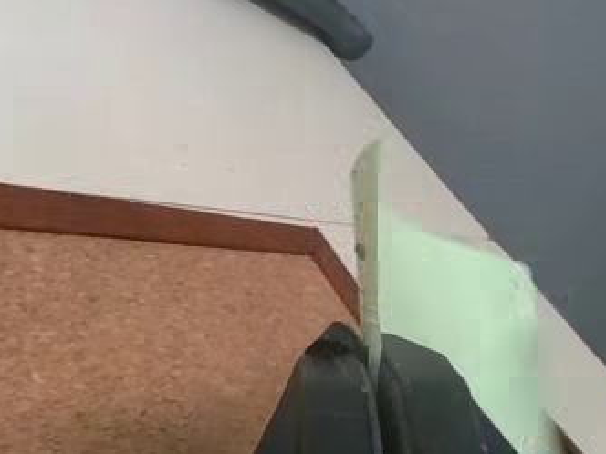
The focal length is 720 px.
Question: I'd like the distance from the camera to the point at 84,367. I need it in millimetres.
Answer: It's 186 mm away.

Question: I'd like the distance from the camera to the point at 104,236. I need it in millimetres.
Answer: It's 234 mm away.

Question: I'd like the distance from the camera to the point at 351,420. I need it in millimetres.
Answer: It's 70 mm away.

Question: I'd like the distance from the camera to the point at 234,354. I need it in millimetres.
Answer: It's 232 mm away.

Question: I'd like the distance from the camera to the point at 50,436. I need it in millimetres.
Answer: It's 162 mm away.

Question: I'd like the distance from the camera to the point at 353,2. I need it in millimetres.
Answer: It's 820 mm away.

